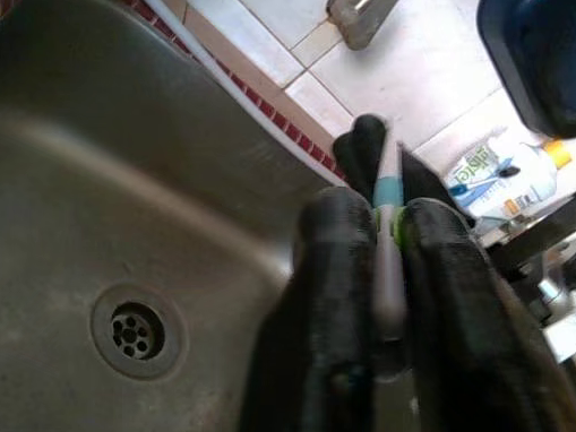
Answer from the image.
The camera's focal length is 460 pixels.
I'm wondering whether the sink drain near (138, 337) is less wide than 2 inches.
No

